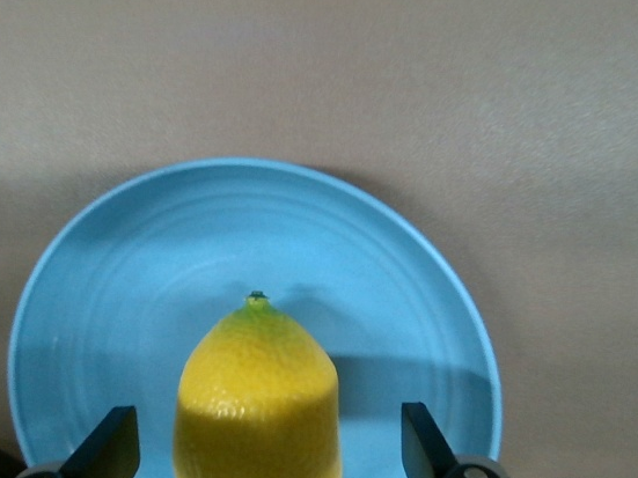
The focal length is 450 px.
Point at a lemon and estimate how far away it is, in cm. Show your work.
Location: (257, 414)
Edges: (176, 407), (338, 407)
Size in the image = 338 - 176 = 162 px
Real size ≈ 5.3 cm
Depth = focal length * real size / size in the image = 450 * 5.3 / 162 = 14.7 cm
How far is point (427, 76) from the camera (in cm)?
16.9
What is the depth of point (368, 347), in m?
0.179
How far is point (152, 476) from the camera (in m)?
0.197
